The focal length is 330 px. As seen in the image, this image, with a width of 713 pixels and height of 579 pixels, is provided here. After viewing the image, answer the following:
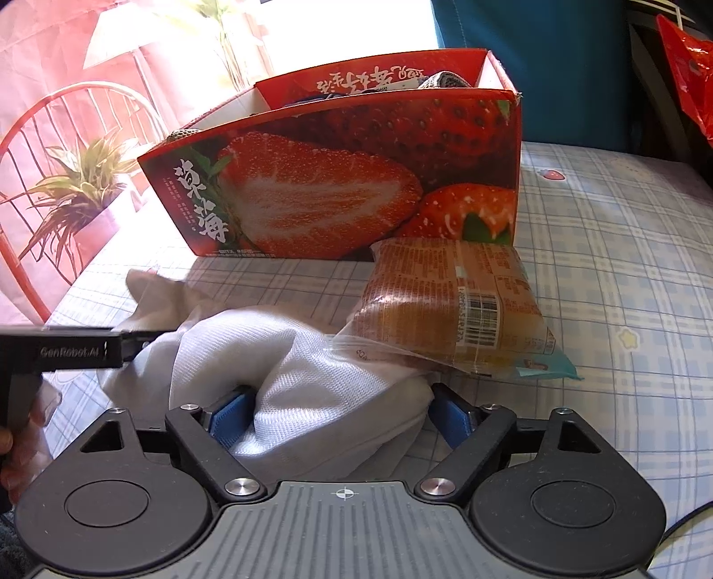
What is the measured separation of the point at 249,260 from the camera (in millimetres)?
302

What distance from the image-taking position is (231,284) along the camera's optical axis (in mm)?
286

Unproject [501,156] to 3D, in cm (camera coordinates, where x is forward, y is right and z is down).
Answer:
(15.2, 8.8, -8.4)

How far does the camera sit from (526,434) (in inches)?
3.12

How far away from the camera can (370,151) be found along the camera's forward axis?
0.589ft

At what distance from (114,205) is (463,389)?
62.3cm

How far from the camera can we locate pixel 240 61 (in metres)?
0.67

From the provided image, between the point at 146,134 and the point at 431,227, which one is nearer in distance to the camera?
the point at 431,227

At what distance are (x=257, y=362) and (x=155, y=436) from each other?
0.189 feet

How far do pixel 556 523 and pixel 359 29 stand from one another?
1077 millimetres

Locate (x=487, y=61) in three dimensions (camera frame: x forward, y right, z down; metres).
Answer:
(0.236, 0.146, -0.248)

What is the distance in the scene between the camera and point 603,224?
219 millimetres

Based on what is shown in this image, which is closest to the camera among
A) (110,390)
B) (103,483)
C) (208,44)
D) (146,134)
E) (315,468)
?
(103,483)

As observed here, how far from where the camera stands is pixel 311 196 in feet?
0.72

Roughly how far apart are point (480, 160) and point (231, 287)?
0.730 ft

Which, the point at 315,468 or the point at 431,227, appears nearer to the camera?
the point at 315,468

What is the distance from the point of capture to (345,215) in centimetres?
22.5
